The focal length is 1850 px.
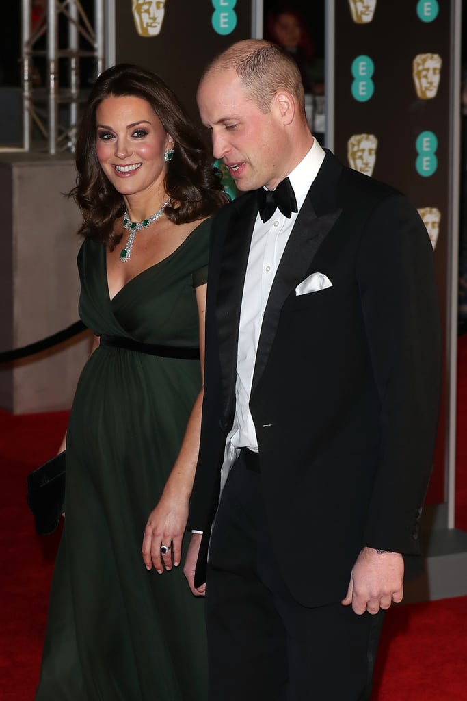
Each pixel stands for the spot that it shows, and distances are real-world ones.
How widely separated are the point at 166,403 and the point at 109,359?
0.63 feet

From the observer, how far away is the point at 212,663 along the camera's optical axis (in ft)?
11.6

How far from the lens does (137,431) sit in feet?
14.2

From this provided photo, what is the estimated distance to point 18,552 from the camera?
289 inches

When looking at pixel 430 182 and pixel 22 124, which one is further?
pixel 22 124

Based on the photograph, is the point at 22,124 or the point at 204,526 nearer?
the point at 204,526

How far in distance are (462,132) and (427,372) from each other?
13121mm

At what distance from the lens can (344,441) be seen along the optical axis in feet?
10.3

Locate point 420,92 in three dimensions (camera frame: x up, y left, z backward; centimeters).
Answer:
(89, -65, -640)

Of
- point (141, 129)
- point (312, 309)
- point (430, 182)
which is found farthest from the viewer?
point (430, 182)

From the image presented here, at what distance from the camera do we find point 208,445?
351 centimetres

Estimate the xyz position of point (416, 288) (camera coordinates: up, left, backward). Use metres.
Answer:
(0.10, -0.30, -3.01)

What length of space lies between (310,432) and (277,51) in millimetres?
669

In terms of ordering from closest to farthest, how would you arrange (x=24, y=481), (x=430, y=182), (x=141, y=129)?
(x=141, y=129) < (x=430, y=182) < (x=24, y=481)

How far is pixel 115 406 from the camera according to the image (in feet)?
14.3

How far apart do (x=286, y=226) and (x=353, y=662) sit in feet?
2.56

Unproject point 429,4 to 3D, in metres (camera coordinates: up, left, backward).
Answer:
(1.19, -0.67, -6.35)

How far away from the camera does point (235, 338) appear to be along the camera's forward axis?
3.36m

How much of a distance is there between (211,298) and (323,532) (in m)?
0.54

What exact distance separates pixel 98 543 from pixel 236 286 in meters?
1.33

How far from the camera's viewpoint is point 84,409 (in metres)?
4.43

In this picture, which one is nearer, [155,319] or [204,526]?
[204,526]

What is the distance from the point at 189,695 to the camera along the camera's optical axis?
4468 mm
